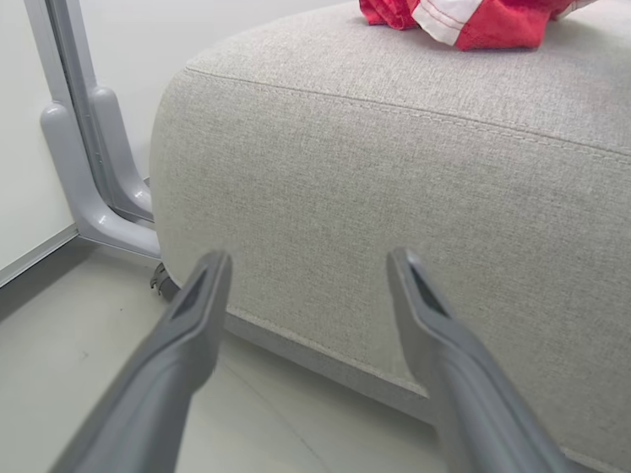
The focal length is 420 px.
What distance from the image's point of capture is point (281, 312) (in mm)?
371

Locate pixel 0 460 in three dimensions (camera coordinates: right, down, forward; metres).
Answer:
(-0.307, 0.219, 0.396)

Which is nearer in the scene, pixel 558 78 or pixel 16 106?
pixel 558 78

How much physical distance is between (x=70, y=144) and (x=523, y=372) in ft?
1.87

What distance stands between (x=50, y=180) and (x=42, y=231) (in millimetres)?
68

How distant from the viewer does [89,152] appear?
582 mm

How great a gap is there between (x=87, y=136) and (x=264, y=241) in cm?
38.7

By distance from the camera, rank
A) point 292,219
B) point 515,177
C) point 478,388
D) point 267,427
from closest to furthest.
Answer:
point 478,388 → point 515,177 → point 292,219 → point 267,427

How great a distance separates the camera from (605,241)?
0.22 metres

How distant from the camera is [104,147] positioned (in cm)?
59.1

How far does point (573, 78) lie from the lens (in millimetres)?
254

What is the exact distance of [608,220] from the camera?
0.22 metres

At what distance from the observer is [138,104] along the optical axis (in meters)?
0.64

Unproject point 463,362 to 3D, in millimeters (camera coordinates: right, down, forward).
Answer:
(25, 21, 69)

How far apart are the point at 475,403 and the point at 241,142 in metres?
0.28

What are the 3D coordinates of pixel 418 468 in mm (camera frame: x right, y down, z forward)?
(103, 231, 409)

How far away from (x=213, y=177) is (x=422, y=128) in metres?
0.17

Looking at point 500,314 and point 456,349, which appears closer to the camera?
point 456,349

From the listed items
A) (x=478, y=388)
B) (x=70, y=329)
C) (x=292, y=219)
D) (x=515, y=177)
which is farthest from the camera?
(x=70, y=329)

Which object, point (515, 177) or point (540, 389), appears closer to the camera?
point (515, 177)

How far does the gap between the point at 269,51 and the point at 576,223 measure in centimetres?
25.1

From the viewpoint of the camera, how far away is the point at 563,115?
23.4 centimetres

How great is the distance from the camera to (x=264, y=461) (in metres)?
0.41
